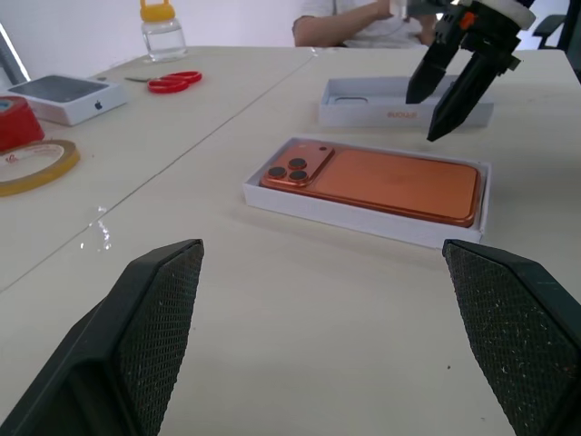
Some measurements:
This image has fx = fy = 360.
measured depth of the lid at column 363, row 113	37.2 centimeters
